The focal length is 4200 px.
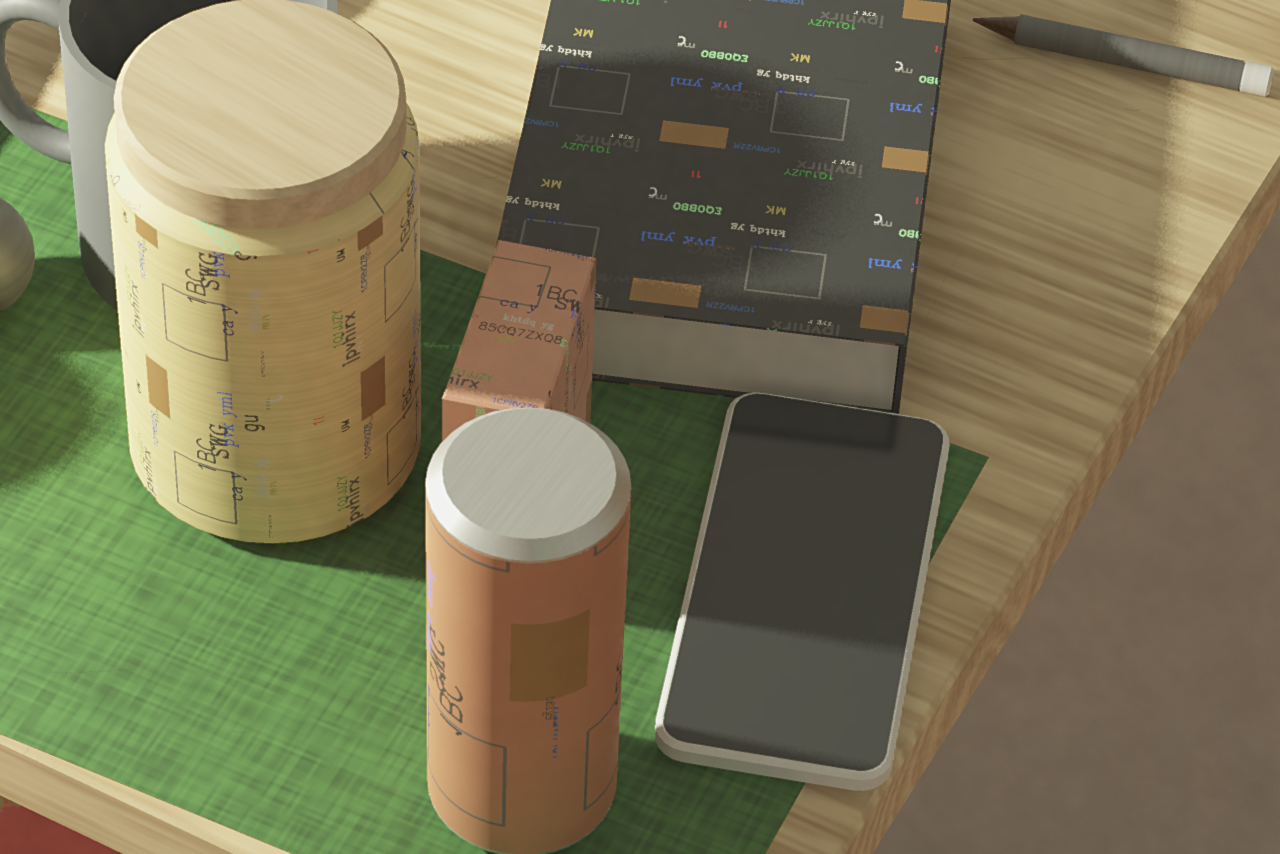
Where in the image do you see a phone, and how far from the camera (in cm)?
(804, 593), 122.4 cm

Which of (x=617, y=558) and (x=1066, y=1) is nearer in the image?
(x=617, y=558)

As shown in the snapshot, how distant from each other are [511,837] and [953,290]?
0.866ft

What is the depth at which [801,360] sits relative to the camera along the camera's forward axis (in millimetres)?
1273

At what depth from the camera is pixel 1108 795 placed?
2.16 m

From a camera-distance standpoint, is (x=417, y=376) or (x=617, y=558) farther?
(x=417, y=376)

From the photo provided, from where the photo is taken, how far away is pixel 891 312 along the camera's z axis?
1268mm

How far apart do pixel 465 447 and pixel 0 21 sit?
0.28 meters

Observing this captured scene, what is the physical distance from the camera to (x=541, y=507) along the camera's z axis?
3.528 ft

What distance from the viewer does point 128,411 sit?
123.7 centimetres

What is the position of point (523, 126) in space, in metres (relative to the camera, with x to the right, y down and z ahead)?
(-0.037, -0.094, 1.317)

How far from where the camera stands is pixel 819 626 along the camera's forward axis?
3.987ft

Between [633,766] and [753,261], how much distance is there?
0.18m

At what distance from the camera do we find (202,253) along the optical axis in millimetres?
1146

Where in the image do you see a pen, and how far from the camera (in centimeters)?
(1133, 53), 138.5 centimeters

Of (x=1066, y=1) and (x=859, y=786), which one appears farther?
(x=1066, y=1)

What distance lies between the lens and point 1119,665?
6.843 ft

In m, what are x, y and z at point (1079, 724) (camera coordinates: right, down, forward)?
(0.223, 0.151, 2.132)

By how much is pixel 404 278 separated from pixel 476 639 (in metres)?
0.14
